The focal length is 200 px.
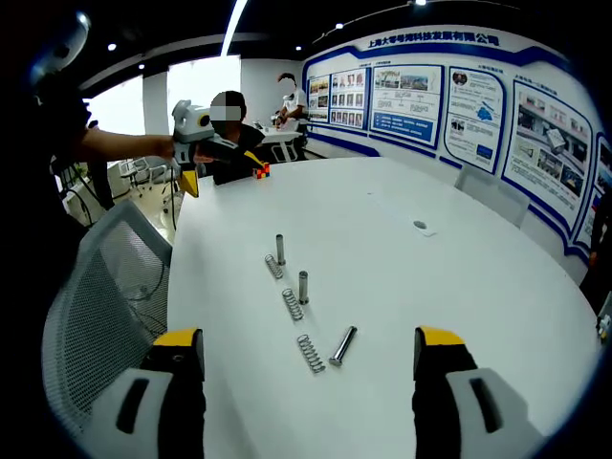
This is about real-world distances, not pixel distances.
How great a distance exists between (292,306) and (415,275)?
9.09 inches

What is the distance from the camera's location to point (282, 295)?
29.4 centimetres

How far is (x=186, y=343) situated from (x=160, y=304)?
12.30 inches

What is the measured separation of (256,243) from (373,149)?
2.884 meters

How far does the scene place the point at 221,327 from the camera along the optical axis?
0.796 ft

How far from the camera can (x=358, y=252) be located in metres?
0.389

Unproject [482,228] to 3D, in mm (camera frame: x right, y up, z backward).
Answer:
(589, 28, -501)

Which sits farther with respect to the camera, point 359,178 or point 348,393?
point 359,178

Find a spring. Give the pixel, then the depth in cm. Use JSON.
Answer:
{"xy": [311, 353], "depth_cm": 22.1}

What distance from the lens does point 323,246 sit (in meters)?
0.404

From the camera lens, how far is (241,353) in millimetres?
214

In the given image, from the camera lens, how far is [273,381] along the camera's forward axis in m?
0.188

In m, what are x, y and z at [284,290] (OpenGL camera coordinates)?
(-0.039, -0.084, -0.306)

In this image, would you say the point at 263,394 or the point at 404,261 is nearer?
the point at 263,394

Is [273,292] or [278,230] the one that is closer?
[273,292]

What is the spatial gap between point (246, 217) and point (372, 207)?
348 mm

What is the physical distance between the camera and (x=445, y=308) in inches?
10.53

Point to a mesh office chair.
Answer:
(97, 306)

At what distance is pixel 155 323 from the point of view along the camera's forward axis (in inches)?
9.88
